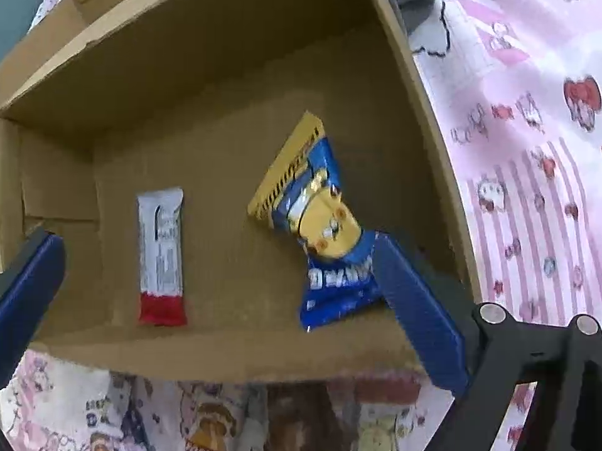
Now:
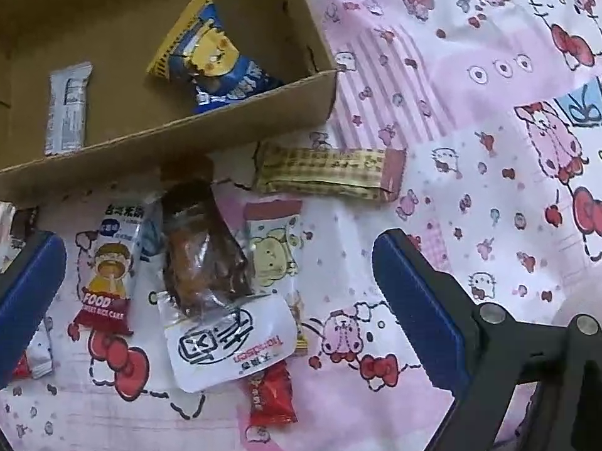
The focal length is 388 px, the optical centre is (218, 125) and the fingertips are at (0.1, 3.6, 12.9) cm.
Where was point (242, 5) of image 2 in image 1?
[366, 135]
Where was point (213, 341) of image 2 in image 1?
out of view
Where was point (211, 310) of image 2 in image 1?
out of view
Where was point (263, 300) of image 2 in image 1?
out of view
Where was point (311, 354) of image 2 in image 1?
out of view
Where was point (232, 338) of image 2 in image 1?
out of view
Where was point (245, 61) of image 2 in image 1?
[368, 237]
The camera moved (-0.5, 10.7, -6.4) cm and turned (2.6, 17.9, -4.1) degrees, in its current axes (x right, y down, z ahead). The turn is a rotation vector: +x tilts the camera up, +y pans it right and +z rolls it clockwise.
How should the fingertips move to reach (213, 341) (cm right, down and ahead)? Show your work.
Same point in image 1: out of view, so can't triangulate
Depth ≈ 18.5 cm
Right of the camera ≈ -0.3 cm
Down from the camera ≈ 11.6 cm
Offset = (right, down, depth) − fingertips = (-0.3, 11.6, 18.5) − (0.1, 3.6, 12.9) = (-0.4, 8.0, 5.6) cm
Between the fingers? no
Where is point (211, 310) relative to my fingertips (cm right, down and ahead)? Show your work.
Same point in image 1: out of view, so can't triangulate
Depth ≈ 19.6 cm
Right of the camera ≈ -0.4 cm
Down from the camera ≈ 10.2 cm
Offset = (right, down, depth) − fingertips = (-0.4, 10.2, 19.6) − (0.1, 3.6, 12.9) = (-0.5, 6.6, 6.7) cm
Between the fingers? no
